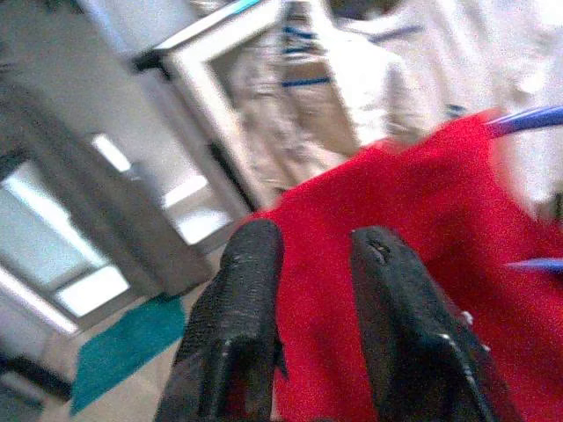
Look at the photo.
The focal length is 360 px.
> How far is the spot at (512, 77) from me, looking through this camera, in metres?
around 0.563 metres
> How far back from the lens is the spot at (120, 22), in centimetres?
around 105.5 centimetres
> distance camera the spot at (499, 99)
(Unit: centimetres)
around 59.1 centimetres
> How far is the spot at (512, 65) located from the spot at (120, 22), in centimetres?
around 103.7 centimetres
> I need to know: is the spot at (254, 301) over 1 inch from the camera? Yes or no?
yes
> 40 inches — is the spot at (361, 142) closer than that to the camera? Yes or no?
yes
